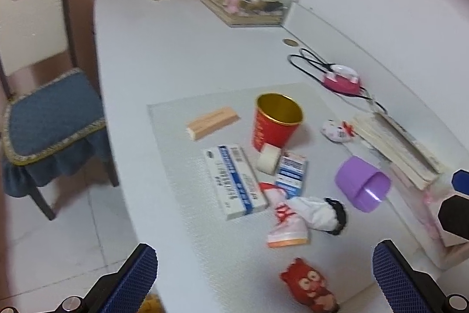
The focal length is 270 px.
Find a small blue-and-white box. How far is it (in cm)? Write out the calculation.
Pixel: (291, 174)
Edges: (276, 174), (305, 178)
Apparent size = √((305 − 276)² + (178 − 174)²) = 29 px
True size ≈ 4.2 cm
Distance = focal length × true size ÷ apparent size = 270 × 4.2 ÷ 29 = 39.1 cm
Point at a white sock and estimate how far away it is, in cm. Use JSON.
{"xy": [287, 231], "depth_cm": 32.9}
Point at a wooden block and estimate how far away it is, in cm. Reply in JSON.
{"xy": [213, 123], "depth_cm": 42.3}
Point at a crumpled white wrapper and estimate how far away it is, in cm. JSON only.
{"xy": [316, 213], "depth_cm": 34.4}
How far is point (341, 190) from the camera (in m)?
0.408
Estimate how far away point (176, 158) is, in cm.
38.5
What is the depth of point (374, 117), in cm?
53.0
